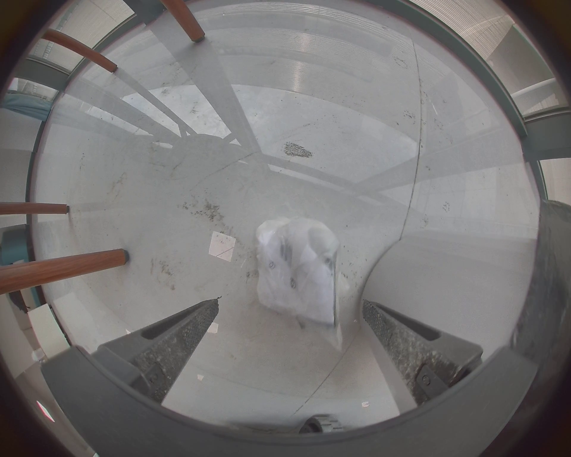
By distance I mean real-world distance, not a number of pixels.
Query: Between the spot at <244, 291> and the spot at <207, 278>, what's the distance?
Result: My estimate is 0.054m.
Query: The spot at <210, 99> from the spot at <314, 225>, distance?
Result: Approximately 0.223m.
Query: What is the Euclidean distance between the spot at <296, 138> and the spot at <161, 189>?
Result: Roughly 0.194m.
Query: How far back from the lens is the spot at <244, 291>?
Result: 0.190m, roughly.
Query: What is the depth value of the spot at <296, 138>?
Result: Somewhere near 0.167m.
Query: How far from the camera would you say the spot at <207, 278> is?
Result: It's 0.190m away.
